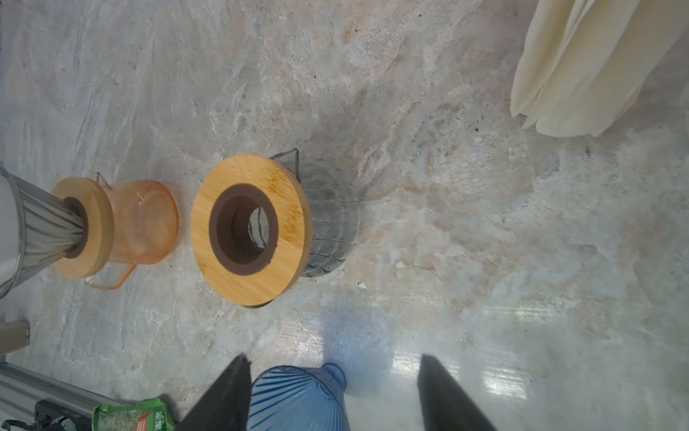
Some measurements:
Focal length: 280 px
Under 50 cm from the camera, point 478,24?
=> yep
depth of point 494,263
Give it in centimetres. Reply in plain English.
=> The depth of point 494,263 is 24.1 cm.
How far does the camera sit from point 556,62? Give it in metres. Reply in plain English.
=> From the lens, point 556,62 is about 0.172 m away.
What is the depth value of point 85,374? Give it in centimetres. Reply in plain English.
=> Point 85,374 is at a depth of 44.1 cm.
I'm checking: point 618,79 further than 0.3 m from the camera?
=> nope
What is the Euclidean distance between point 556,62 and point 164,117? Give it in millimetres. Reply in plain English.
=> The segment joining point 556,62 and point 164,117 has a length of 425 mm.
